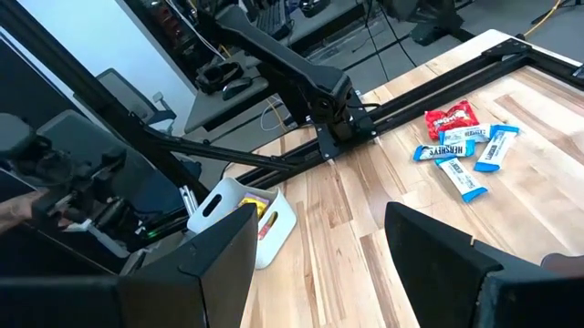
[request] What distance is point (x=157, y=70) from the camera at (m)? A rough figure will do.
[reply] 3.2
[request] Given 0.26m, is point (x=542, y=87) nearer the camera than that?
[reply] Nope
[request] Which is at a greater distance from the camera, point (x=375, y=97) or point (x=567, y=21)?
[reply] point (x=567, y=21)
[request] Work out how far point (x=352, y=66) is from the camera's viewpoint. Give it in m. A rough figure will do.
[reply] 2.9
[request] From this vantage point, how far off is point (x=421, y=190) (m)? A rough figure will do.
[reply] 0.5
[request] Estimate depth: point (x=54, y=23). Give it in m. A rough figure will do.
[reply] 2.7
